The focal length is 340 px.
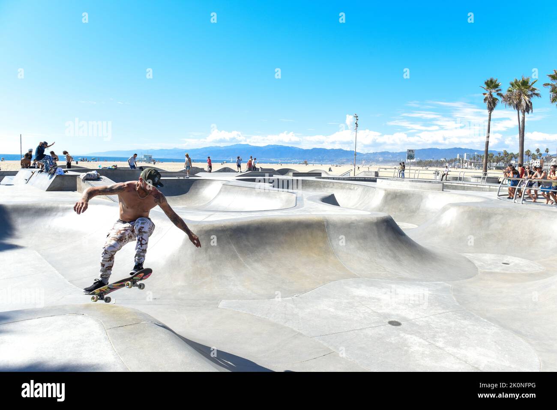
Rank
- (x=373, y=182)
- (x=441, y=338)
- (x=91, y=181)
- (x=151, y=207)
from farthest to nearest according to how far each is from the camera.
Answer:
(x=373, y=182)
(x=91, y=181)
(x=441, y=338)
(x=151, y=207)

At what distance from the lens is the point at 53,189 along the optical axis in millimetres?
17281

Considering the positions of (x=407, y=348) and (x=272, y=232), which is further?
(x=272, y=232)

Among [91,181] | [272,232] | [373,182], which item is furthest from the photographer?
[373,182]

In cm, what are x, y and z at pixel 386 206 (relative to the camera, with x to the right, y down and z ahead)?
(630, 7, 1981)

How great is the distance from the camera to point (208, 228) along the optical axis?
8477 millimetres

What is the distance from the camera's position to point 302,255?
9.18 meters

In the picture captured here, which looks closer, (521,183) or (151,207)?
(151,207)

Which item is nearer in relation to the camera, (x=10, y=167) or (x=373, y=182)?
(x=373, y=182)

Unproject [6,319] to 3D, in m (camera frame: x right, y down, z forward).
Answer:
(-2.82, 1.19, 3.52)

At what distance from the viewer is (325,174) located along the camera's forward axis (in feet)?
130

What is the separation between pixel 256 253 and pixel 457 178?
109 ft

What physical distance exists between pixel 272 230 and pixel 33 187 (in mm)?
16270

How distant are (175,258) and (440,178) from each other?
3252cm

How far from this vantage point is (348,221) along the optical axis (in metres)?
10.3

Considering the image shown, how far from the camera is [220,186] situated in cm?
2130

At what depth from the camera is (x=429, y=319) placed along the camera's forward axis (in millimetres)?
6539

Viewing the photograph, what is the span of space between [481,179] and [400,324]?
94.4 feet

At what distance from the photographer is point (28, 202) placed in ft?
37.8

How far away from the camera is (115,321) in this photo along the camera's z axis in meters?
3.63

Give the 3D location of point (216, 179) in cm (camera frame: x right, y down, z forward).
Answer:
(-416, -170, 2284)

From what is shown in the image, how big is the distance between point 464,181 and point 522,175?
712 inches

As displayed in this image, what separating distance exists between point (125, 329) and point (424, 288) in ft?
23.2
